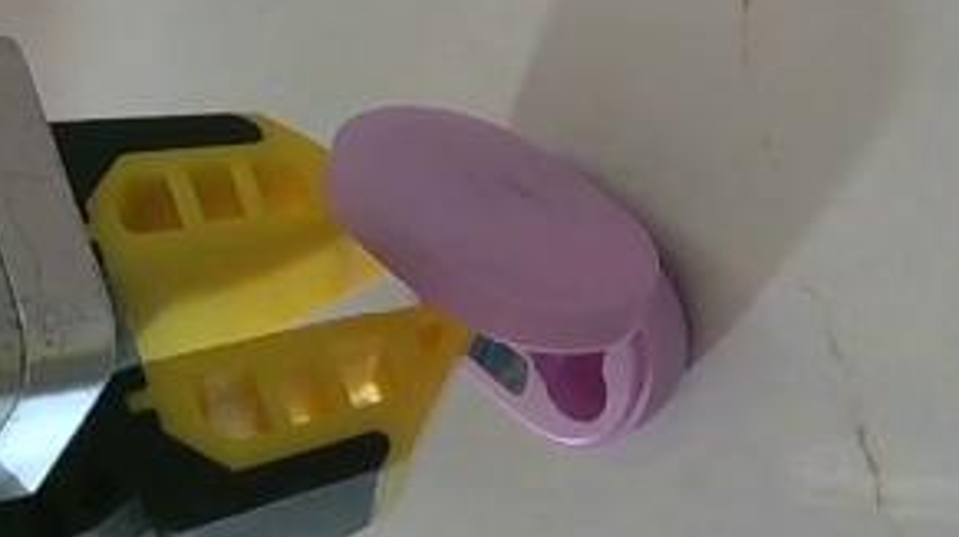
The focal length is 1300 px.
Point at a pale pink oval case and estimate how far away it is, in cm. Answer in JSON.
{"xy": [502, 235], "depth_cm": 19.3}
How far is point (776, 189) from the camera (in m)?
0.21
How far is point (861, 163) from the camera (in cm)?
19.4
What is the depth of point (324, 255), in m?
0.22
